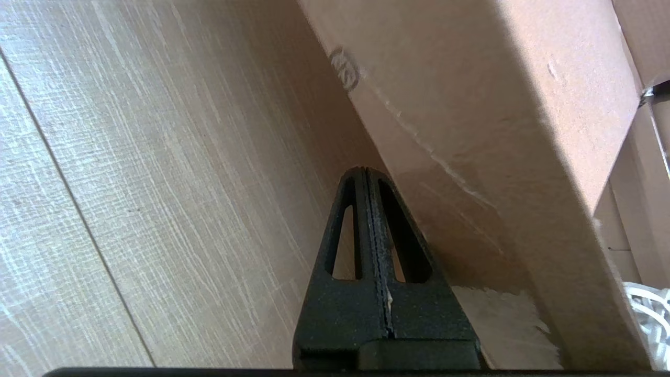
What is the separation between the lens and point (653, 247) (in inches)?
12.40

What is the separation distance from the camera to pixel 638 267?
330 mm

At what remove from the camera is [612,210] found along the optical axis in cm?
32.7

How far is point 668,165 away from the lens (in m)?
0.286

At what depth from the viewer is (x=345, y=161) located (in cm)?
21.7

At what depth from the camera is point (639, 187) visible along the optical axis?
0.305 m

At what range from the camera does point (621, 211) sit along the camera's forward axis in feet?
1.058

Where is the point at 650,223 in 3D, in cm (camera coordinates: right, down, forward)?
(29.2, 2.9, 30.9)

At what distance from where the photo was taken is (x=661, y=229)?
30.5cm

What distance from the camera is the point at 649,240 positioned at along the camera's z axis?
315mm
